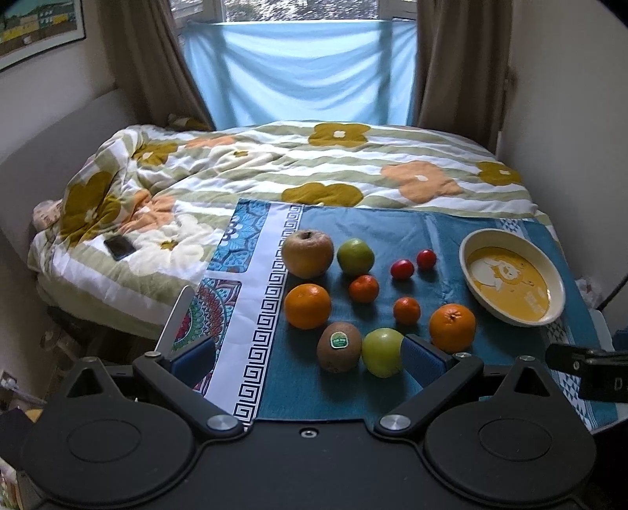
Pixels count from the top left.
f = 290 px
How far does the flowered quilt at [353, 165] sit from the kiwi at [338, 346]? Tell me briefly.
Roughly 872 mm in a straight line.
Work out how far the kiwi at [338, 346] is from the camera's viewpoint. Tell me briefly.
The depth is 309 mm.
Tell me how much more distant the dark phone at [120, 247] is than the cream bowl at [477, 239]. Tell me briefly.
Looks like 353 mm.
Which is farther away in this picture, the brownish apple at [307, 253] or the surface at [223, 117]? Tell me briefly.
The more distant is the surface at [223, 117].
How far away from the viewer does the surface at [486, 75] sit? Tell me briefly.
The surface at [486, 75] sits about 1066 mm away.
